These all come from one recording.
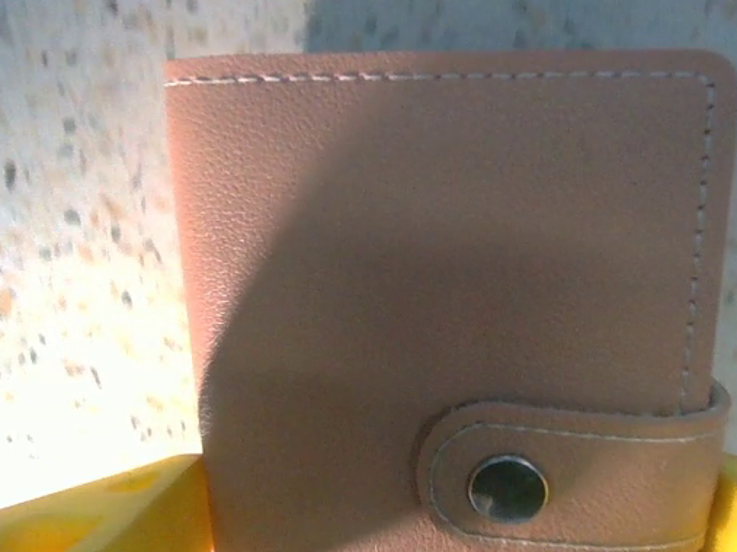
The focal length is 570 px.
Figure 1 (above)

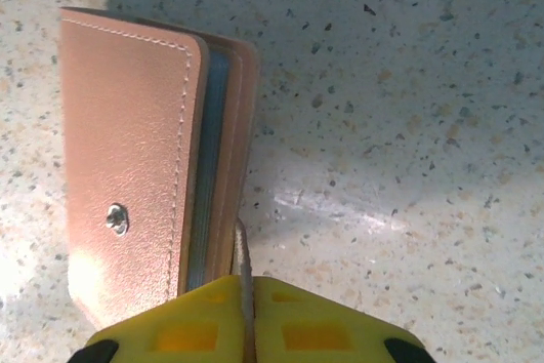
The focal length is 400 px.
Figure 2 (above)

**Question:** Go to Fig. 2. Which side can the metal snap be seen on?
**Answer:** left

